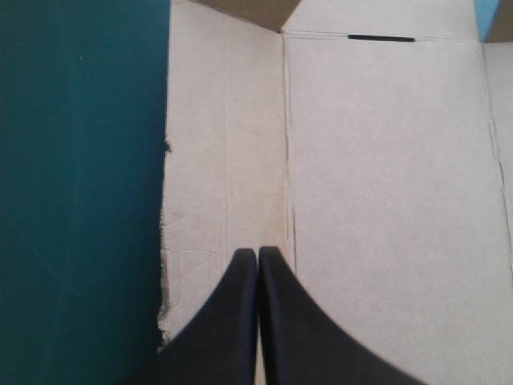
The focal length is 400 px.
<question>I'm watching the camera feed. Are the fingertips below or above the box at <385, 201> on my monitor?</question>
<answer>In the image, the fingertips are below the box at <385, 201>.</answer>
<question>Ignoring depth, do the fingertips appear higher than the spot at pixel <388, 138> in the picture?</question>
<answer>No.</answer>
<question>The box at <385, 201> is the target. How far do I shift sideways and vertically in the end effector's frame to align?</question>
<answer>It's 0.102m to the right and 0.059m down.</answer>
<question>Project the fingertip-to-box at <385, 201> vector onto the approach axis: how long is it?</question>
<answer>About 0.179m, forward only.</answer>
